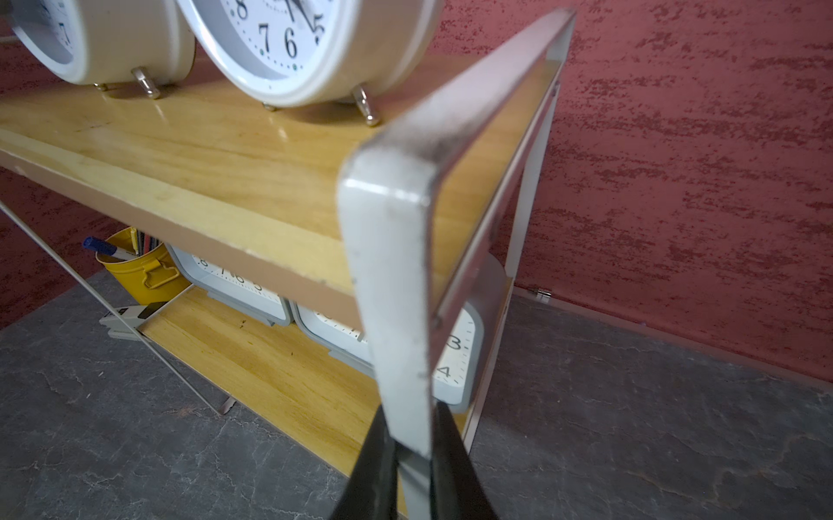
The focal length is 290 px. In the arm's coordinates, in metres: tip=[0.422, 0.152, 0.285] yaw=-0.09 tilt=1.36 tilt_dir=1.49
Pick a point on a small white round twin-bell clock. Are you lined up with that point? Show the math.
Small white round twin-bell clock: at (100, 42)
Going straight down, the gripper lands at: (413, 421)
Error right in the picture ≈ -0.128 m
Error up in the picture ≈ 0.105 m
Picture right, in the arm's axes = (cos(yaw), sin(yaw)) = (cos(-0.09), sin(-0.09)) = (0.996, -0.090)
Picture up, in the arm's axes = (-sin(yaw), cos(yaw)) = (0.090, 0.996)
Move = error right × picture right + error up × picture up = -0.128 × (0.996, -0.090) + 0.105 × (0.090, 0.996) = (-0.118, 0.116) m
Goal = tip + move = (0.422, 0.152) + (-0.118, 0.116) = (0.304, 0.268) m
Distance to move = √((-0.118)² + 0.116²) = 0.165 m
Lined up (within 0.02 m)? 0.165 ≥ 0.02, so no
